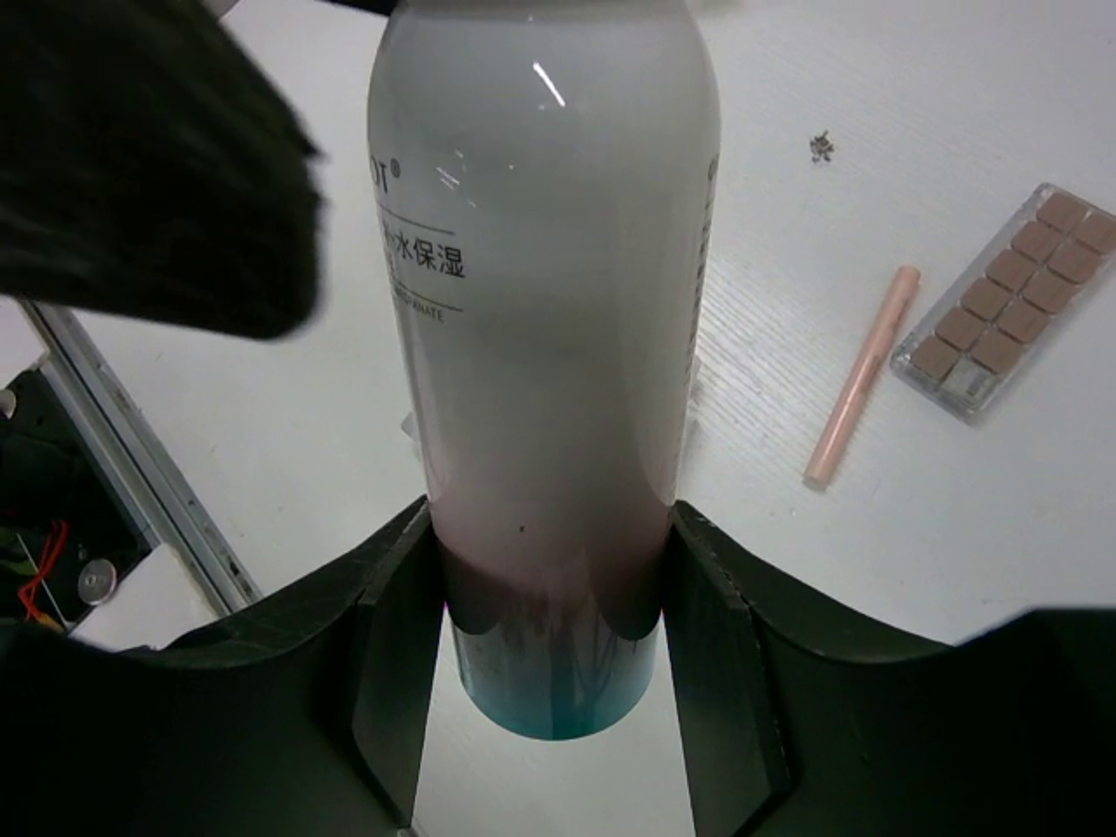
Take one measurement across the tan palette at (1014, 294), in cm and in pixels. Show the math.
True size ≈ 13.1 cm
Endpoints: (927, 394), (1093, 206)
Apparent size = √((1093 - 927)² + (394 - 206)²) = 251 px
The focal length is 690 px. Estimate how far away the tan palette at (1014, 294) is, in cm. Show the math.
Distance from the camera = focal length × true size / apparent size = 690 × 13.1 / 251 = 36.0 cm
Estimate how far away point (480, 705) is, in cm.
14.0
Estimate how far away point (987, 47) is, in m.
0.404
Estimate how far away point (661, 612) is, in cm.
13.8
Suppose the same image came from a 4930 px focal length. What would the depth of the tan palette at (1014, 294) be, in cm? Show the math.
Distance from the camera = focal length × true size / apparent size = 4930 × 13.1 / 251 = 257.3 cm
